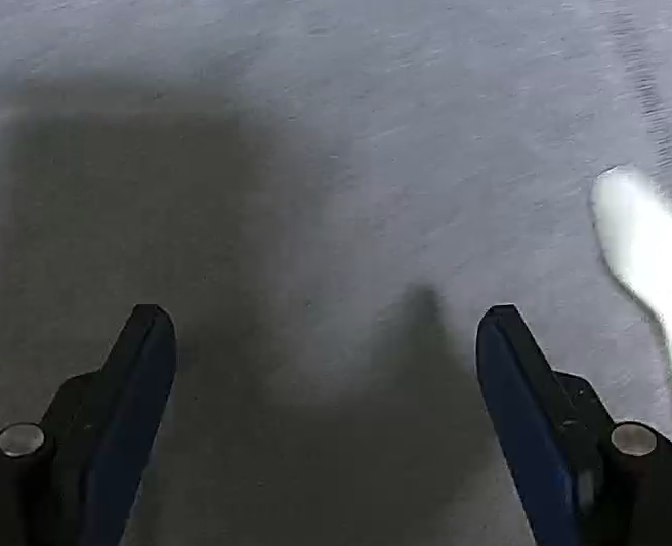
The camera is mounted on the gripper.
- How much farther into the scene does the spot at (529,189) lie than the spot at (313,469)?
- 3.3 centimeters.
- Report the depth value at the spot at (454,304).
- 15.3 centimeters.
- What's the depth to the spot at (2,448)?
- 8.0 centimeters.
